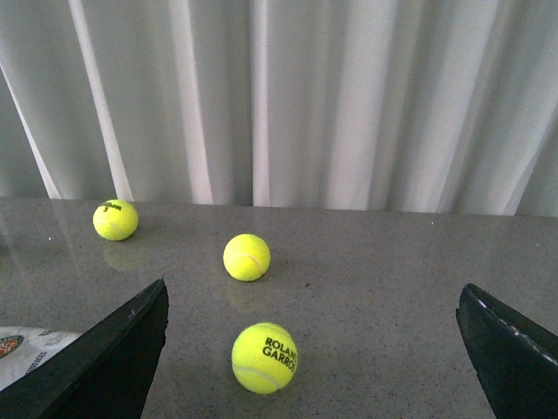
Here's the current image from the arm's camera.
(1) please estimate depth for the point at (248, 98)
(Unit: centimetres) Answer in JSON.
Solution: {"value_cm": 63.8}
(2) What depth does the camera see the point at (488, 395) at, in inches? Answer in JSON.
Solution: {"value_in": 3.4}
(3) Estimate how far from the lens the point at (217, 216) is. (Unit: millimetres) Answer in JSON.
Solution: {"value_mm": 675}
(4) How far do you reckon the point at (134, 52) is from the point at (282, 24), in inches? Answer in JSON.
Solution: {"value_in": 10.4}
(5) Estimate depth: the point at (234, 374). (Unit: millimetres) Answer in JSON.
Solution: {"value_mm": 373}
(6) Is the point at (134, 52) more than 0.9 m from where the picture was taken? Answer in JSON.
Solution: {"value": false}
